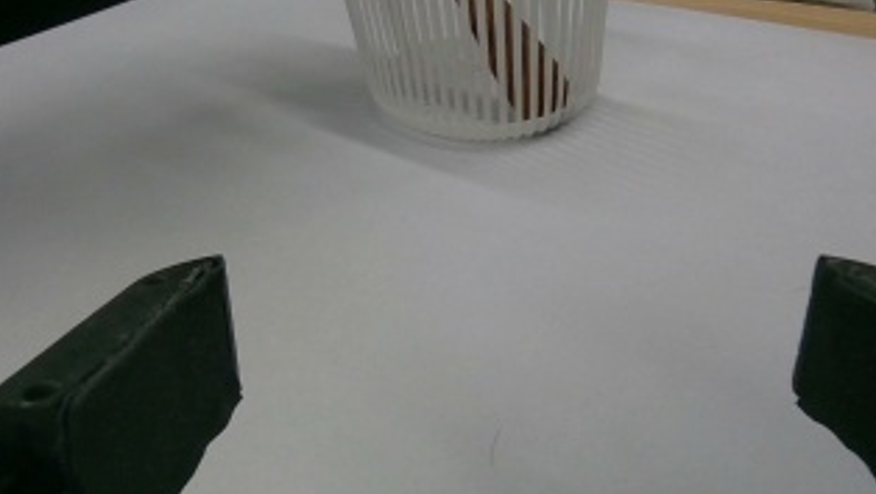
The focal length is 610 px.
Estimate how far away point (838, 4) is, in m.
1.648
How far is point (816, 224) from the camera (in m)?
0.233
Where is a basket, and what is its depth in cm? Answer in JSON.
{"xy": [478, 9], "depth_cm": 25.3}
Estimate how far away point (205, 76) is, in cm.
40.4
